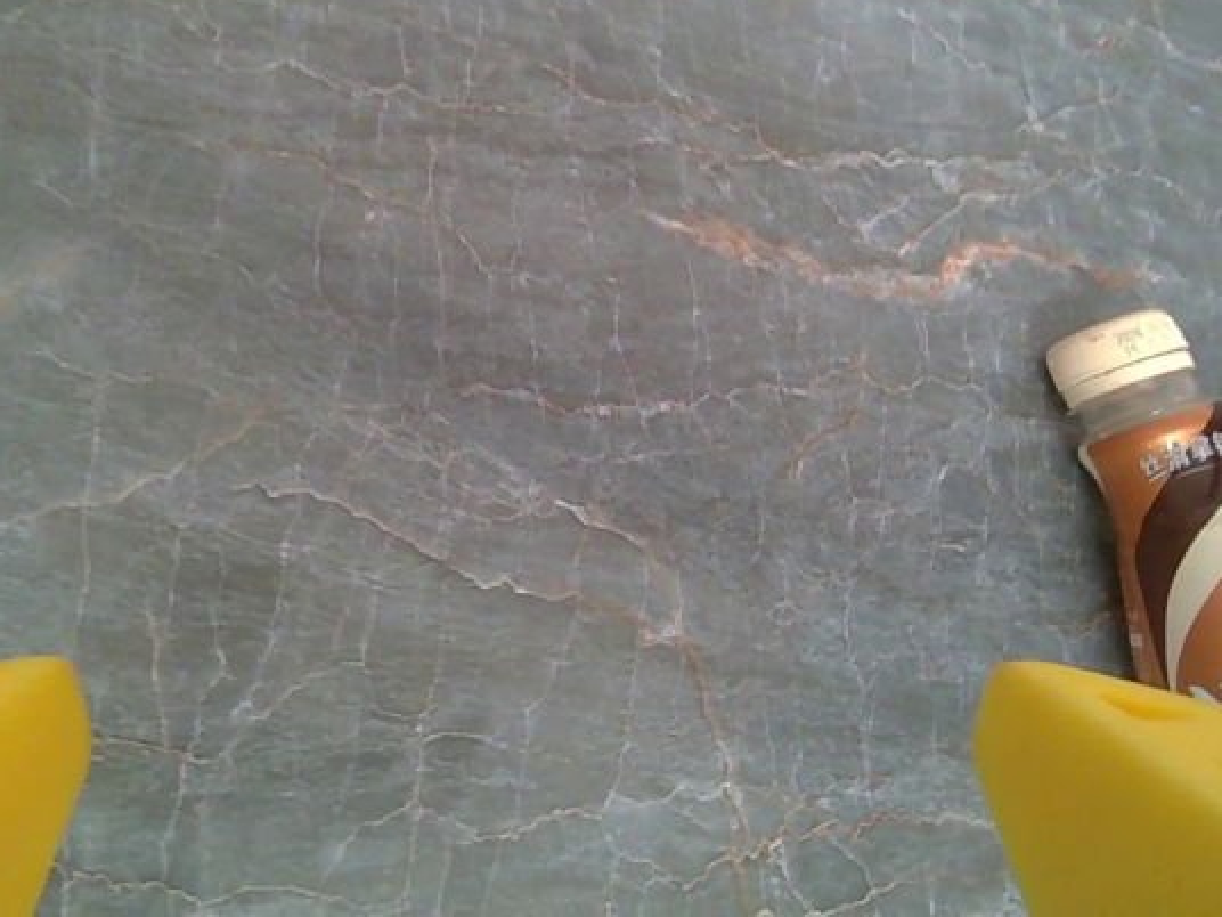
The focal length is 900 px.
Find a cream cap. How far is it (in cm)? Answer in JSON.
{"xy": [1134, 347], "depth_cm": 23.4}
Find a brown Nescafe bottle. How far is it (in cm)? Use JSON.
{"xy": [1163, 450], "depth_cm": 22.6}
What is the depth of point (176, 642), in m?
0.174
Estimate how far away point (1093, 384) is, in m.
0.240
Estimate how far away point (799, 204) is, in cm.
24.7
